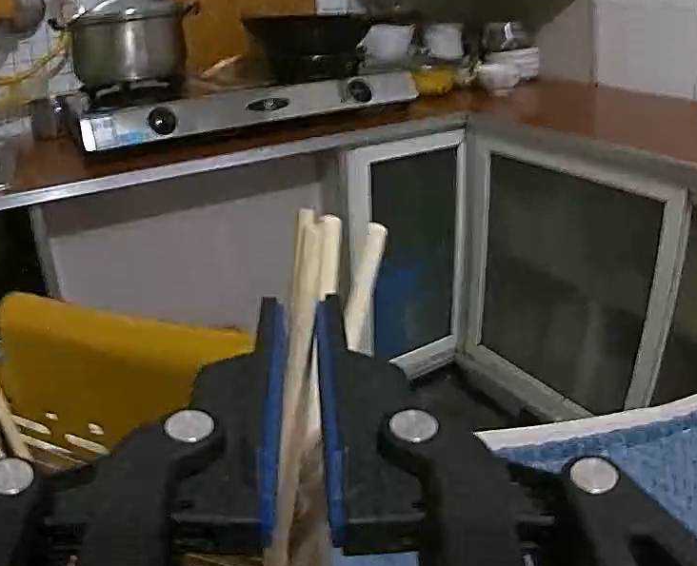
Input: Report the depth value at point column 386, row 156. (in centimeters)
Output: 116.9 centimeters
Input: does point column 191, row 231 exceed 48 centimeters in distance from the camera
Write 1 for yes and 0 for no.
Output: 1
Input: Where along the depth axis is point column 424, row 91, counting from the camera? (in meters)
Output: 1.367 meters
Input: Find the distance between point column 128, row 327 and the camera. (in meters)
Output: 0.184 meters
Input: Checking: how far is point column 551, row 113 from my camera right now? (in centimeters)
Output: 119.5 centimeters
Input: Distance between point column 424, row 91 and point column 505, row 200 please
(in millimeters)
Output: 348 millimeters
